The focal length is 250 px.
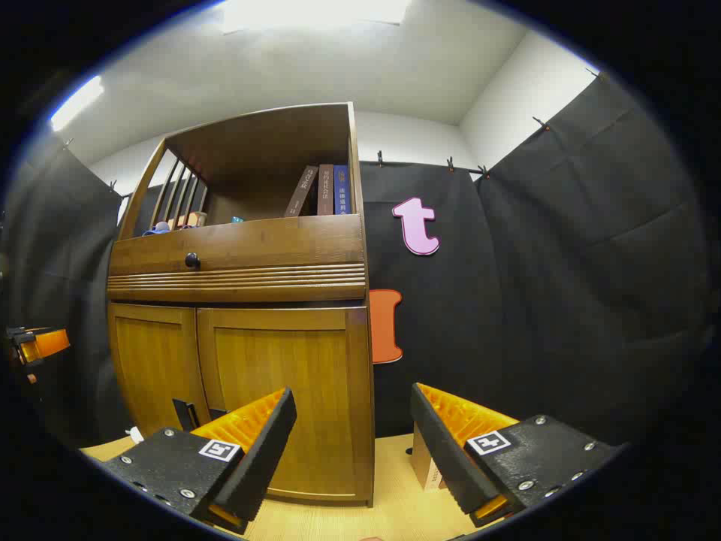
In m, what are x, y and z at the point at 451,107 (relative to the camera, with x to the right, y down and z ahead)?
(0.962, -1.897, 1.786)

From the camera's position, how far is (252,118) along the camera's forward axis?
1.668 feet

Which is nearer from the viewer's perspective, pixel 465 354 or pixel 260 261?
pixel 260 261

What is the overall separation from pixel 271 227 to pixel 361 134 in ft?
6.501

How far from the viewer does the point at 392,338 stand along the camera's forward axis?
2.874ft

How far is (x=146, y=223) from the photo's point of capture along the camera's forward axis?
0.813m

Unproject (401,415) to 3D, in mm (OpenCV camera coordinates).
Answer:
(177, 669, 804)

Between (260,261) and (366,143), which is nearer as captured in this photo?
(260,261)

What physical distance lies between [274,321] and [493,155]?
2096 millimetres

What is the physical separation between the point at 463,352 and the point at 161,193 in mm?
1284

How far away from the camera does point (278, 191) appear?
796 mm

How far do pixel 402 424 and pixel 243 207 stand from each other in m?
1.155

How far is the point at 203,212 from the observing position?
0.752m

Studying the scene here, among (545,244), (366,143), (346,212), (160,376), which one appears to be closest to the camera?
(160,376)

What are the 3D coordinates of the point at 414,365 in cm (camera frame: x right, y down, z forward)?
(21.7, 41.9, 85.5)

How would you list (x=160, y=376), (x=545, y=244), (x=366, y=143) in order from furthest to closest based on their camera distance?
1. (x=366, y=143)
2. (x=545, y=244)
3. (x=160, y=376)

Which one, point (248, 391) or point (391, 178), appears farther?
point (391, 178)

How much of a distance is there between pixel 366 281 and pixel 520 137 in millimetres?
1823

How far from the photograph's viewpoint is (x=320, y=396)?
1.050ft

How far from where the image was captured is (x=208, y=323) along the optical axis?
327mm

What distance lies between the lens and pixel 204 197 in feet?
2.477

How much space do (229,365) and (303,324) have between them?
0.154 metres

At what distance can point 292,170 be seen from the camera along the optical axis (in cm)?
78.5
